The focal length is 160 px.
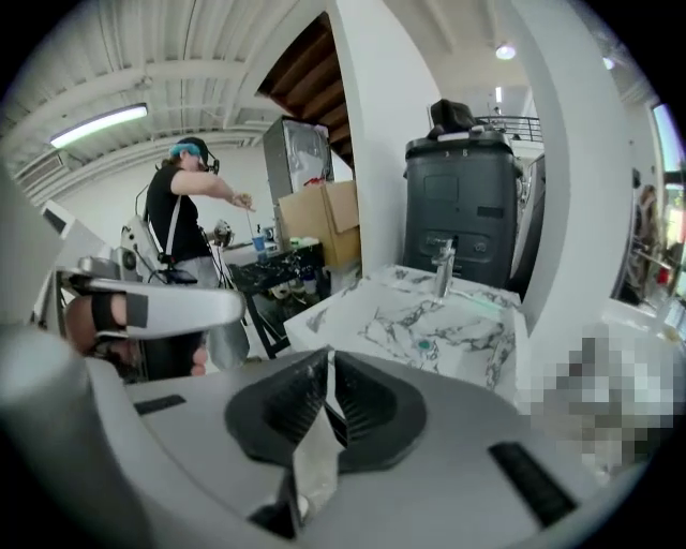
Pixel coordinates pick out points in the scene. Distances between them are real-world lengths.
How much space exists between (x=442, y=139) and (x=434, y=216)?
0.340 meters

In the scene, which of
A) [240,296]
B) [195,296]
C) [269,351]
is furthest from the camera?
[269,351]

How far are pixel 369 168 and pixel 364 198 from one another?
0.533 feet

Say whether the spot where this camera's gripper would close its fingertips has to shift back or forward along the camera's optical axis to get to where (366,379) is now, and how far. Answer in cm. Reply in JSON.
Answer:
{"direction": "back", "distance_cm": 3.3}

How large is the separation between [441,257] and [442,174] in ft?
1.601

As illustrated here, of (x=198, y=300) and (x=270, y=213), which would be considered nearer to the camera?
(x=198, y=300)

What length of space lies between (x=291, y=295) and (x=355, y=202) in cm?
93.5

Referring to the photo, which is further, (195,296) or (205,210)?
(205,210)

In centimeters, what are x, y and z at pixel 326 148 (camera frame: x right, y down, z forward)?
(-9.7, -135.4, 149.1)

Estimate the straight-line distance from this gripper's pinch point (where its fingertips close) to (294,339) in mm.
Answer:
268

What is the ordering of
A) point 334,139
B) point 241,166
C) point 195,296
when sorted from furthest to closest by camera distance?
point 241,166
point 334,139
point 195,296

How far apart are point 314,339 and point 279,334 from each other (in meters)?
0.762

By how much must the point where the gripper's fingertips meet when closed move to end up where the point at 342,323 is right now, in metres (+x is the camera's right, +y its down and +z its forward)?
(0.027, 0.089, 0.344)

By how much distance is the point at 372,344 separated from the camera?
47.2cm

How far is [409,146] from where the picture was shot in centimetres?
60.3

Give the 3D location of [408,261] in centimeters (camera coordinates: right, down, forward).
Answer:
(42.3, -7.2, 88.1)

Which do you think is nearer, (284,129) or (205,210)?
(284,129)

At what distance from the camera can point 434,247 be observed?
2.382ft

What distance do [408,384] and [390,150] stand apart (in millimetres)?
1164

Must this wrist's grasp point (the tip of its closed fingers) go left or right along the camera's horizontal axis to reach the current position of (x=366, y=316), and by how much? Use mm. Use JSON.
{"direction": "right", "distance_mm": 112}

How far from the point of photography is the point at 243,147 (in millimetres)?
2368

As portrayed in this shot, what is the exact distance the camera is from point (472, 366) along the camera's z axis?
320 mm

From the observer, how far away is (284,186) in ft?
4.744

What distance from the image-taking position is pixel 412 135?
1.002 meters

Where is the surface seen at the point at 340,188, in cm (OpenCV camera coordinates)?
(2.6, -44.8, 78.9)

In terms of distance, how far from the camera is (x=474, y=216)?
550 mm

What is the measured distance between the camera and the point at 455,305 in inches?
15.23
